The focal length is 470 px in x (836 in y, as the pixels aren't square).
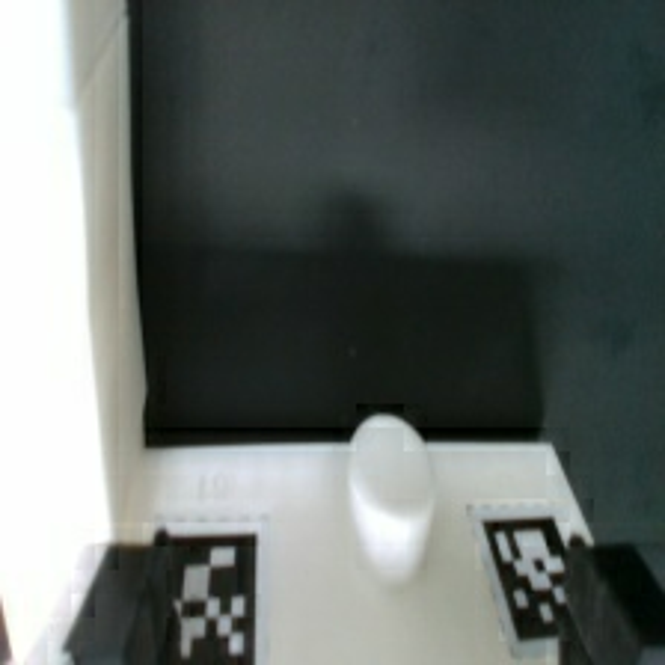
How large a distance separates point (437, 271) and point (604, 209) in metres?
0.042

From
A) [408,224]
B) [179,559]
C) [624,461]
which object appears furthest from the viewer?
[624,461]

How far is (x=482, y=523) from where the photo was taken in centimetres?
10.1

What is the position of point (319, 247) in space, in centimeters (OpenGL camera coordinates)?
(-0.4, 1.0, -10.8)

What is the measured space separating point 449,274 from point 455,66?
1.14 inches

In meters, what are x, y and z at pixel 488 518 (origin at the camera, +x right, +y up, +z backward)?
(0.033, -0.023, -0.102)

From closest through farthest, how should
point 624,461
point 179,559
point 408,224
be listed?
point 179,559
point 408,224
point 624,461

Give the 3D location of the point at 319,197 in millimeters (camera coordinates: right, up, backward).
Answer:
(-4, 16, -104)

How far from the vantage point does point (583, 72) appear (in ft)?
0.339

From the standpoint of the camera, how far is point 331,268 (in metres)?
0.110

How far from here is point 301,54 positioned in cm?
9.4

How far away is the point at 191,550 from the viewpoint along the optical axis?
90 mm

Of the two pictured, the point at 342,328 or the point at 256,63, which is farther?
the point at 342,328

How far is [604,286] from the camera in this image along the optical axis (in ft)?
0.404

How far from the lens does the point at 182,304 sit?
0.108 m

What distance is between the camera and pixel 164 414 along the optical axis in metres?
0.116

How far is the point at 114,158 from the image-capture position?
85 mm

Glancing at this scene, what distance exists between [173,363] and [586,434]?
0.385 ft

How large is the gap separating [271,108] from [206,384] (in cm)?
4.3

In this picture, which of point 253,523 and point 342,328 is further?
point 342,328

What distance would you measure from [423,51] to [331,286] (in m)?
0.036

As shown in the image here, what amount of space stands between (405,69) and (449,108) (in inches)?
0.45
